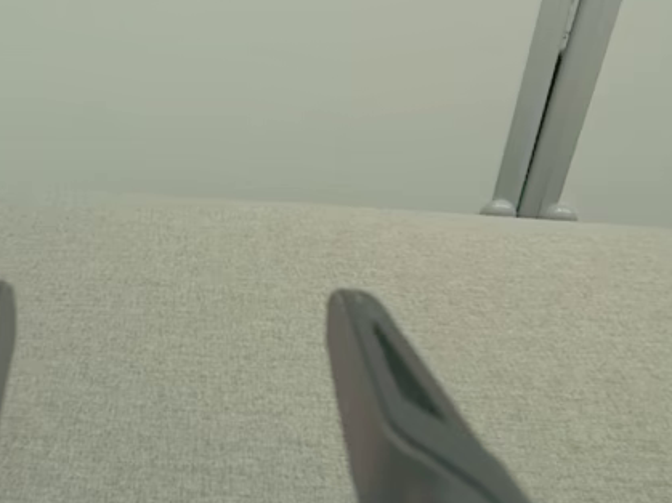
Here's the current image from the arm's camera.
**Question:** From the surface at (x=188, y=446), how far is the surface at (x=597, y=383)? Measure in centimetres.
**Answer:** 18.8 cm

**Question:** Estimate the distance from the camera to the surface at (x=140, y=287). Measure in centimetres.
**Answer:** 40.1 cm

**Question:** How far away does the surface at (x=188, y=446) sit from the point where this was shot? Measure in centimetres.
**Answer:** 30.0 cm

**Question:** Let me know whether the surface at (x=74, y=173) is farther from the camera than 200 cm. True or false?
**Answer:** False

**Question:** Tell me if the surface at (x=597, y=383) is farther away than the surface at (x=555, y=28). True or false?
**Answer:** False

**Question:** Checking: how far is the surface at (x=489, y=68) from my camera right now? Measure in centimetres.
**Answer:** 89.1 cm

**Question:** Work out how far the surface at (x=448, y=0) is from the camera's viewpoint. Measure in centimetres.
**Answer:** 85.0 cm

